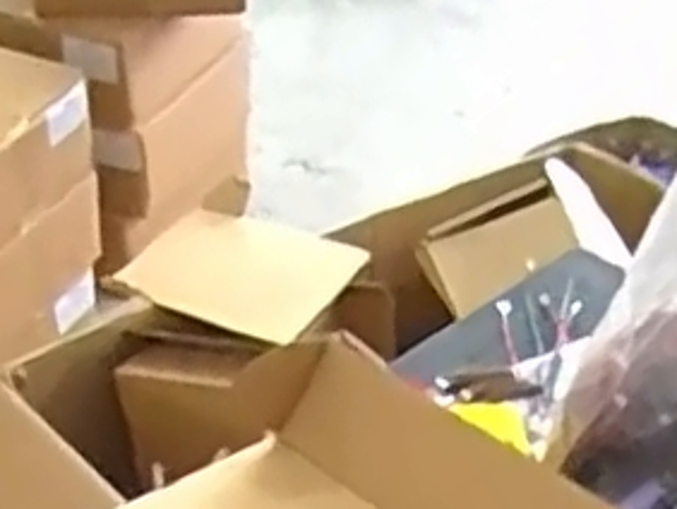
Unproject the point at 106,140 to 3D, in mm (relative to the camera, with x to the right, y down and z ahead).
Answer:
(-293, -145, 1716)

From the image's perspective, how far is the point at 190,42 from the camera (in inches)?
71.62

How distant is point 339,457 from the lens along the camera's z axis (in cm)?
62.1

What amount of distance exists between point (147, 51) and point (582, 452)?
4.109 ft

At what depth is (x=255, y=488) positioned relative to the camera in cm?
57.9

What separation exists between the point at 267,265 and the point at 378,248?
110 millimetres

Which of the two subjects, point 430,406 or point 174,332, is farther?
point 174,332

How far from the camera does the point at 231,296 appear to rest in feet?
3.985

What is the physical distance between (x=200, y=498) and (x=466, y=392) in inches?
6.38

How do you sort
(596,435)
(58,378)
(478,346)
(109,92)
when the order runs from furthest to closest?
(109,92) → (58,378) → (478,346) → (596,435)

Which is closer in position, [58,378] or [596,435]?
[596,435]

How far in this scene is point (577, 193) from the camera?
4.347ft

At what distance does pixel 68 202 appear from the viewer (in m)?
1.621

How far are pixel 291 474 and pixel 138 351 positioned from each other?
57.0 centimetres

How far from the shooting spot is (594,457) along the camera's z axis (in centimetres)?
58.9

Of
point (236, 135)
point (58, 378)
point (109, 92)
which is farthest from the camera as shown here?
point (236, 135)

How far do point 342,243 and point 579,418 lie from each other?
62.8cm

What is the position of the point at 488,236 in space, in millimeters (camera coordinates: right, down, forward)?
(141, -17, 1307)

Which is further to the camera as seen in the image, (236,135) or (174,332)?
(236,135)

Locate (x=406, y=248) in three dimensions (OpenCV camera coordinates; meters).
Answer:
(0.063, -0.005, 1.286)

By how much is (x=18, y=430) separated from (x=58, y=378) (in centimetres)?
53.7

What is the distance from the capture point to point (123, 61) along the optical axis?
5.607 ft

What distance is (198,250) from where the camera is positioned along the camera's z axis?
1236mm
